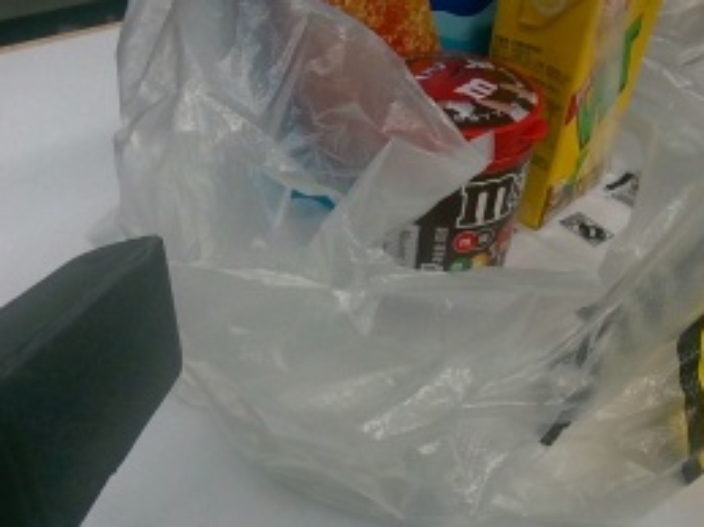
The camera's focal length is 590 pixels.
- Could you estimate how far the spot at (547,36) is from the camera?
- About 0.217 metres
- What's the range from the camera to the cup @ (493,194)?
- About 0.203 metres
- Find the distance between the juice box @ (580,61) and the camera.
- About 0.214 metres
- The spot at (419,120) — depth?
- About 0.144 metres
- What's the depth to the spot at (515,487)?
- About 0.147 metres
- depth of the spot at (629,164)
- About 0.299 metres
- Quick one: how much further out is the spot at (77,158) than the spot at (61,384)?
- About 0.239 metres
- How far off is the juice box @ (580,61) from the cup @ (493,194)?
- About 0.064 metres
